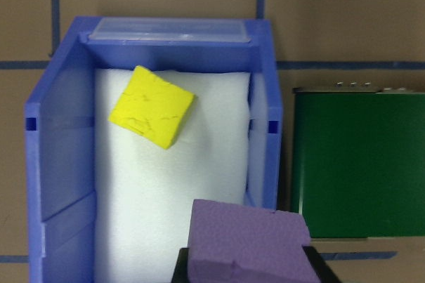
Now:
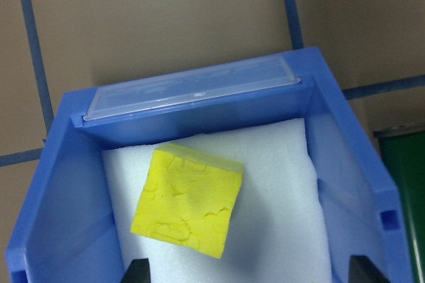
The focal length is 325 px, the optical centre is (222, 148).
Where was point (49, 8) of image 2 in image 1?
out of view
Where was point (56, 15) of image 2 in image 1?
out of view
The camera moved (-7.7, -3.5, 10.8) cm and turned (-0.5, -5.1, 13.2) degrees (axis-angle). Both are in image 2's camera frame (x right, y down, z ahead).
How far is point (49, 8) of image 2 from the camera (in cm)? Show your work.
Same point in image 1: out of view, so can't triangulate
Depth by eye ≈ 30.9 cm
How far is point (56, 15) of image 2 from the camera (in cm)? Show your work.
Same point in image 1: out of view, so can't triangulate
Depth by eye ≈ 30.8 cm
